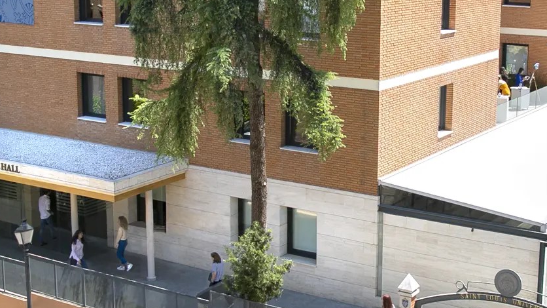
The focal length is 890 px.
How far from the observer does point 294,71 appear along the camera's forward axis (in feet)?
61.1

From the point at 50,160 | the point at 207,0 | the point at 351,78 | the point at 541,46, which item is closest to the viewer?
the point at 207,0

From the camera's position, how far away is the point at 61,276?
21099 millimetres

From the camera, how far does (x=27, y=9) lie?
27283 millimetres

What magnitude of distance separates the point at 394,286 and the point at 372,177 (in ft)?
8.82

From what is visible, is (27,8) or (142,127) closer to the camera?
(142,127)

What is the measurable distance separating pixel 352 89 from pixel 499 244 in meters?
5.13

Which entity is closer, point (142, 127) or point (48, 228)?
point (142, 127)

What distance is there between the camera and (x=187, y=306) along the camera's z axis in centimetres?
1916

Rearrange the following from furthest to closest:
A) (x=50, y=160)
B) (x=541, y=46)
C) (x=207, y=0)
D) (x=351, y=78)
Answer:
(x=541, y=46), (x=50, y=160), (x=351, y=78), (x=207, y=0)

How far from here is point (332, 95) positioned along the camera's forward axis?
2197 centimetres

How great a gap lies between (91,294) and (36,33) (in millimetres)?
9953

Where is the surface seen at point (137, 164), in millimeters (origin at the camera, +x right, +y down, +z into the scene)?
(-3680, 265, 24726)

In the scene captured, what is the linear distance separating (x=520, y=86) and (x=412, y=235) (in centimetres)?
1205

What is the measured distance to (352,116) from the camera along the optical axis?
2173 cm

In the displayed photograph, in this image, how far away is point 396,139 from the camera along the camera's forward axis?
22.3 m

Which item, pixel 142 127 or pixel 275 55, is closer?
pixel 275 55

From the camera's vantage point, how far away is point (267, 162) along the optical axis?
23423 millimetres

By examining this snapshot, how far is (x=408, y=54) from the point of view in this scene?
73.1ft

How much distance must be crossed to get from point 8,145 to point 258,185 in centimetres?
1032

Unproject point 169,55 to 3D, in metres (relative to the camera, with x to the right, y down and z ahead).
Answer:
(-2.18, -2.07, 18.88)

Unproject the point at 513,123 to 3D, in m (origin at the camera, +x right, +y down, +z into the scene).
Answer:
(7.60, -0.96, 27.75)

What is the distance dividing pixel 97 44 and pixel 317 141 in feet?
32.8
